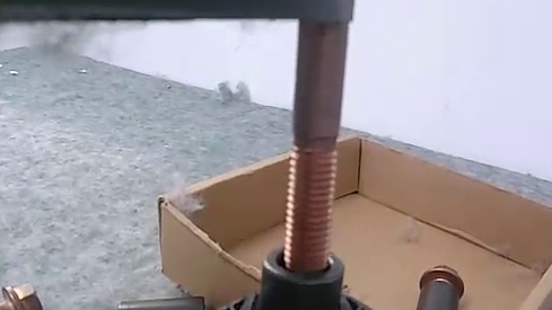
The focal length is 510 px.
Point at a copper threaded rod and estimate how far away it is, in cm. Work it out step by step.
Location: (322, 41)
Edges: (306, 272), (324, 24)
Size in pixels = √((324 − 306)² + (272 − 24)²) = 249 px
True size ≈ 5.4 cm
Distance from the camera = focal length × true size / size in pixels = 510 × 5.4 / 249 = 11.1 cm
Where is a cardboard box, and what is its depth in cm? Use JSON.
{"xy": [410, 215], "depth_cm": 34.3}
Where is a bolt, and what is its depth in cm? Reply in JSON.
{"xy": [20, 306], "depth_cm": 22.7}
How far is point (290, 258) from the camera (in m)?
0.116
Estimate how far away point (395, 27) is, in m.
0.450
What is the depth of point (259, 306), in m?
0.125
